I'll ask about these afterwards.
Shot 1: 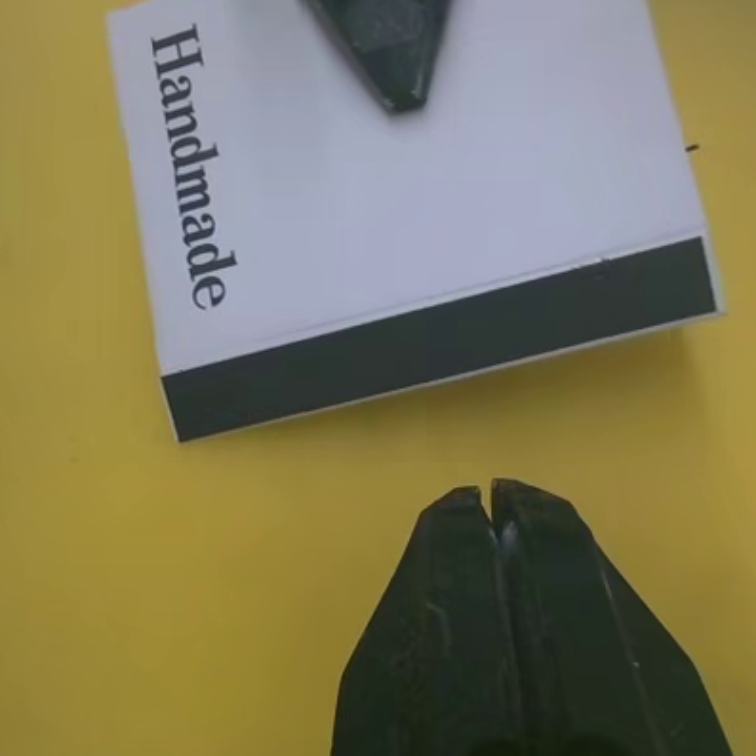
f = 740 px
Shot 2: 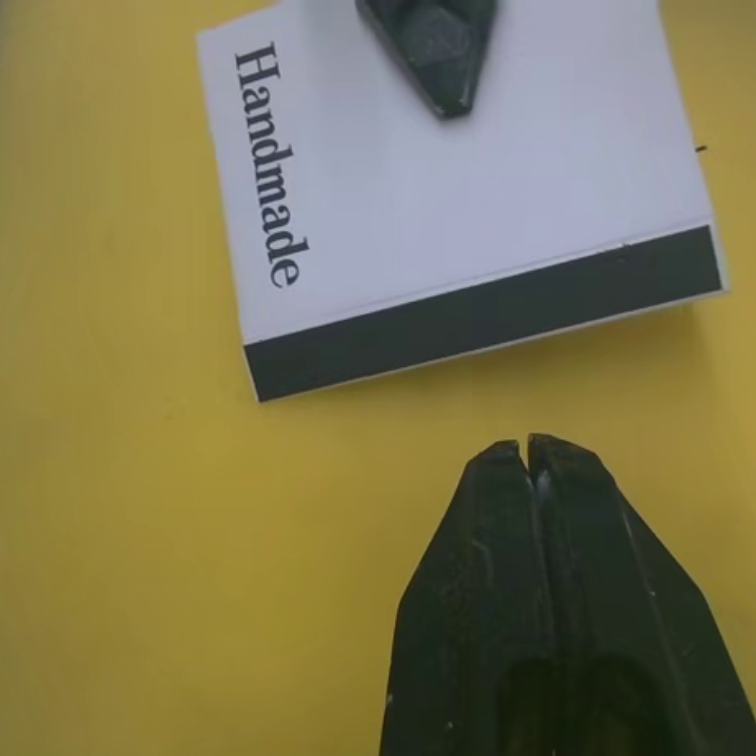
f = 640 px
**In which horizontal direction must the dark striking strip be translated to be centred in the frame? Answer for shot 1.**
Left

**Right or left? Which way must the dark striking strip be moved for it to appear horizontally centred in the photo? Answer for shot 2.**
Left

